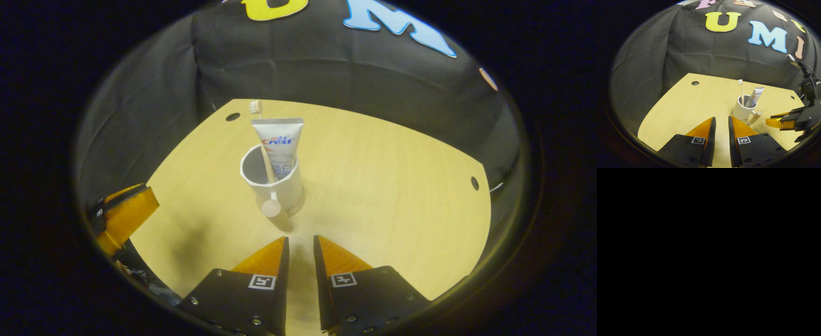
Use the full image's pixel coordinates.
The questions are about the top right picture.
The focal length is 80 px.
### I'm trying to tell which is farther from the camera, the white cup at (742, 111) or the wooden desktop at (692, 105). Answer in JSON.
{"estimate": "wooden desktop"}

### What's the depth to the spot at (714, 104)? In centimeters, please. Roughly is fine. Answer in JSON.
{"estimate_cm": 38}

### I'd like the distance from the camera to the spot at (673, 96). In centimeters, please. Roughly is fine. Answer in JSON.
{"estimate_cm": 44}

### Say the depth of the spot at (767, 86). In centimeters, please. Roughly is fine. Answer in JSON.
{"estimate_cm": 53}

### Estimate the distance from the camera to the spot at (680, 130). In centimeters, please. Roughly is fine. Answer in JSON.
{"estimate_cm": 24}

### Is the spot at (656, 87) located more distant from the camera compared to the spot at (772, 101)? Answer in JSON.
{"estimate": true}

